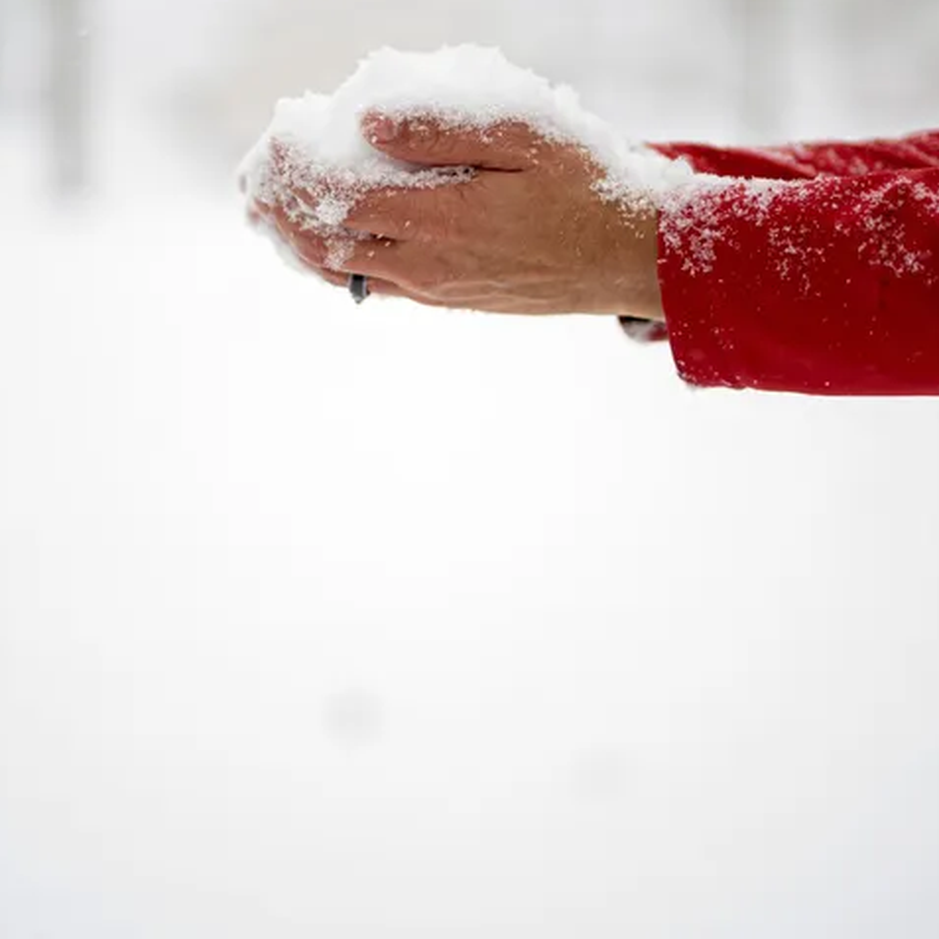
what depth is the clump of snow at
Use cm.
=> 44.8 centimeters
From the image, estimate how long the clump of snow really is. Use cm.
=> 18.0 centimeters
